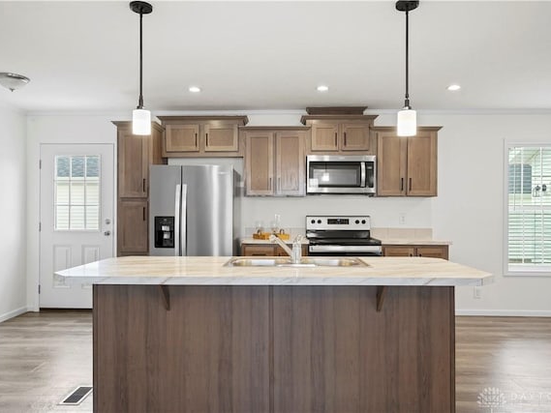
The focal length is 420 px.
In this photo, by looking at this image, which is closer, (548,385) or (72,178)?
(548,385)

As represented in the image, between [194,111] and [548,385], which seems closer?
[548,385]

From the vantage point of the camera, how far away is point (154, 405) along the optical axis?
2214mm

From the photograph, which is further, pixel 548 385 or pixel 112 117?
pixel 112 117

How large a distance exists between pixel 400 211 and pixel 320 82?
6.41 ft

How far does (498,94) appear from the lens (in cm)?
423

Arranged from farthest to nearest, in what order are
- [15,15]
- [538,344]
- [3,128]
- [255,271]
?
[3,128], [538,344], [15,15], [255,271]

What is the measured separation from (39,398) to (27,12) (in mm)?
2398

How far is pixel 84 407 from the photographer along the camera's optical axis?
8.42ft

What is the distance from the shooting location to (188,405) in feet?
7.26

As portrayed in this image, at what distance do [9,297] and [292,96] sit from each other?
3852mm

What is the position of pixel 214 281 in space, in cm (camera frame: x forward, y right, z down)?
(195, -29, 35)

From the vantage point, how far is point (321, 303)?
2.22 m

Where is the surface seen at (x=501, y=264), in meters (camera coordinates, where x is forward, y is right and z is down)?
(4.92, 2.65, 0.68)

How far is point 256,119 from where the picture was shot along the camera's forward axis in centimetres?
500

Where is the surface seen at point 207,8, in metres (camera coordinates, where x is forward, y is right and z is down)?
(2.43, -0.39, -1.15)

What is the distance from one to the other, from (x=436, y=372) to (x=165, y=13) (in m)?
2.52

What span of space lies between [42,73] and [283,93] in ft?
7.14

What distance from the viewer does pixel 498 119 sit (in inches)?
194

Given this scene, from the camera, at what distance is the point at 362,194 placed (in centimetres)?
486

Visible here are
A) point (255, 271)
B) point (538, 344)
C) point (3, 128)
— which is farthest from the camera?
point (3, 128)

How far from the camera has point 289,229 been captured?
4.98m

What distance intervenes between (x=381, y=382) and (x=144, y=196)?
3.16 metres
